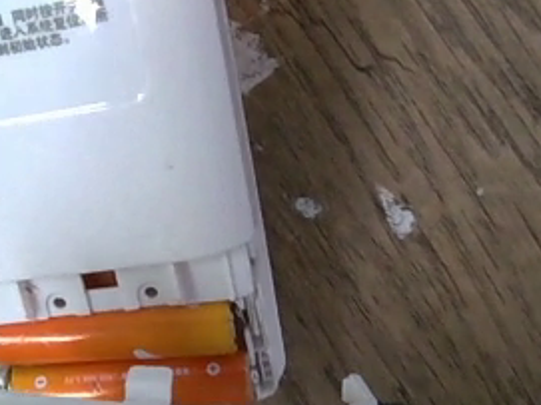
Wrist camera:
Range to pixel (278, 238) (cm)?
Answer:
approximately 15.1cm
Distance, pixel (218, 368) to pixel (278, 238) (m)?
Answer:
approximately 0.034m
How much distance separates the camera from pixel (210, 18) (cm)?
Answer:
approximately 11.0cm
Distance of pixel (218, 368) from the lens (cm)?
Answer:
approximately 12.4cm
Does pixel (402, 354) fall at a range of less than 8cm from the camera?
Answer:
no
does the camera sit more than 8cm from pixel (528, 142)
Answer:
yes
